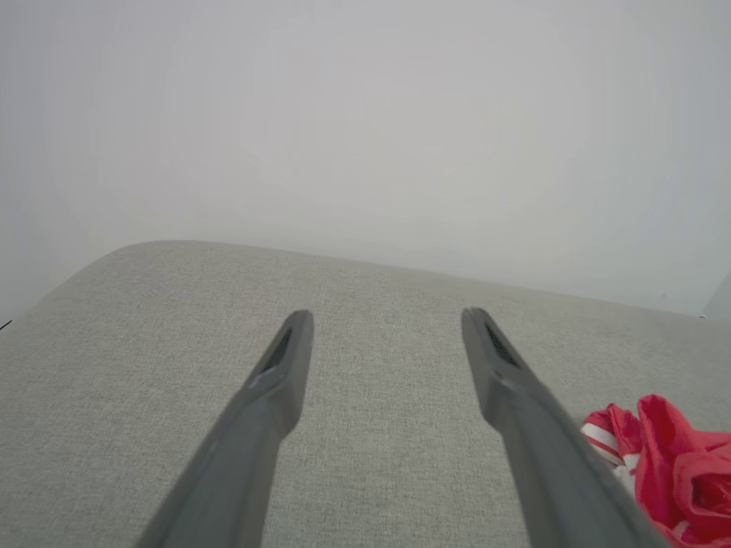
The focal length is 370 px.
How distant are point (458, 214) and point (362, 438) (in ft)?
1.46

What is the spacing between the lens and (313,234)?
633mm

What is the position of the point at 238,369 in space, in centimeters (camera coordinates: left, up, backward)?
(9.4, -7.1, -28.8)

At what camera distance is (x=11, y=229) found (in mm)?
644

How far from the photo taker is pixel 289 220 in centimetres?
62.2

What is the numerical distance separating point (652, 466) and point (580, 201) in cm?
48.8

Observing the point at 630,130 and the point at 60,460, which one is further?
the point at 630,130

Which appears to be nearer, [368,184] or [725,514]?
[725,514]

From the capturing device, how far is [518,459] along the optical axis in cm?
6.7

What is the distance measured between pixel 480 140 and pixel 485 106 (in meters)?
0.05

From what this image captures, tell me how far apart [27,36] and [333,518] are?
2.274ft

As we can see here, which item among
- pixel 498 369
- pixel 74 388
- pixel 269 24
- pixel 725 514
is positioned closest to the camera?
pixel 498 369

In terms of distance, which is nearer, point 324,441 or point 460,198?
point 324,441

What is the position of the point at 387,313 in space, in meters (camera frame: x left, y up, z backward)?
(-0.023, -0.039, -0.375)

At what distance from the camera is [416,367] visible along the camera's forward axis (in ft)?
1.01

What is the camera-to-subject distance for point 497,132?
21.17 inches

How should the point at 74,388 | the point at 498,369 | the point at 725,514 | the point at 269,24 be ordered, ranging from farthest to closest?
the point at 269,24 > the point at 74,388 > the point at 725,514 > the point at 498,369

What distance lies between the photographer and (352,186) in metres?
0.59

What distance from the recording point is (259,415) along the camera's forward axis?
0.07 metres

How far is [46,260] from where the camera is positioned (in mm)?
673

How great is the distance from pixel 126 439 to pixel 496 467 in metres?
0.23

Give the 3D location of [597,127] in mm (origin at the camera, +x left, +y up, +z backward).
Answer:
(-348, 221, -529)
